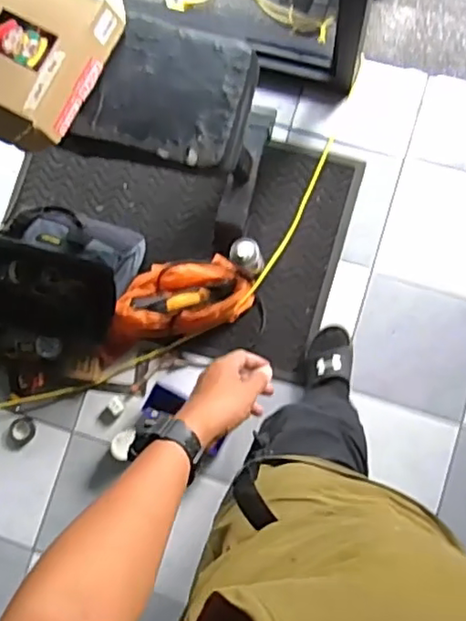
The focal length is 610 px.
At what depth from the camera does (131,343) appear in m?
1.511

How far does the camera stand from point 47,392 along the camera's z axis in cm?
153.1

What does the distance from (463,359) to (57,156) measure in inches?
45.51

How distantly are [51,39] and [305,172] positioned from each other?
69.0 centimetres

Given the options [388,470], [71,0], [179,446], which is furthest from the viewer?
[388,470]

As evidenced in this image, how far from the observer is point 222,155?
1.101 metres

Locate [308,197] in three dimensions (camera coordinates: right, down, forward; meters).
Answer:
(0.193, -0.287, 1.524)

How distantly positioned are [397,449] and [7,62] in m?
1.163

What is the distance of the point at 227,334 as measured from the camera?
4.920 ft

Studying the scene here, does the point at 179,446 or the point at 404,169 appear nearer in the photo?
the point at 179,446

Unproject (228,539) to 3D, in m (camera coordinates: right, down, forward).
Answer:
(-0.004, 0.205, 0.547)

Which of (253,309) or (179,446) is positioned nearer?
(179,446)

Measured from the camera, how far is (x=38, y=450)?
1.539 metres

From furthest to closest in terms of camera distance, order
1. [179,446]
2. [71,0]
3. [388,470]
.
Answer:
[388,470]
[71,0]
[179,446]

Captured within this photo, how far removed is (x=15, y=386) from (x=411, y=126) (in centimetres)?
119.1

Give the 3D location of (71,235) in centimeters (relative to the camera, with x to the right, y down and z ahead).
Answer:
(-37.9, -17.7, 142.8)

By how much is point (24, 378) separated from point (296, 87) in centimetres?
100.7

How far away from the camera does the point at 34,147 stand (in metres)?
1.129

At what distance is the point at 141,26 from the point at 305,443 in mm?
854

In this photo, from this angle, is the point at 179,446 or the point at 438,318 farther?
the point at 438,318

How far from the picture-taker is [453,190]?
150.0 centimetres

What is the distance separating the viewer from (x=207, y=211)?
157.0 centimetres

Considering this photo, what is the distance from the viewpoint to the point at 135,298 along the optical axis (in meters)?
1.461
